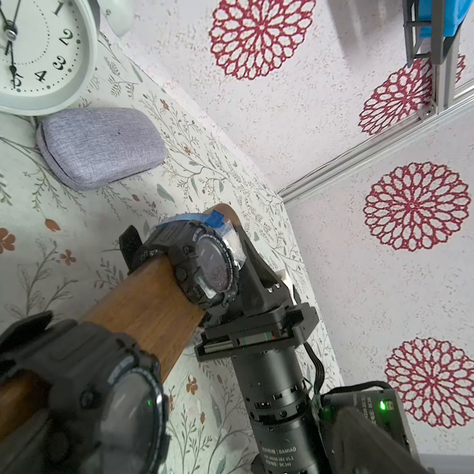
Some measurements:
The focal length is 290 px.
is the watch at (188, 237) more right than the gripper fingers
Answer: No.
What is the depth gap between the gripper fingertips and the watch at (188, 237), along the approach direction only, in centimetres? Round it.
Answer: About 10 centimetres.
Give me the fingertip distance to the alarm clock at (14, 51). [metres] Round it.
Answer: My estimate: 0.23 metres.
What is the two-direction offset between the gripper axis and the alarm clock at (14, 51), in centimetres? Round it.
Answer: Move the gripper 12 centimetres left and 11 centimetres up.
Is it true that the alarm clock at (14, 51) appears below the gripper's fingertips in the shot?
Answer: No.
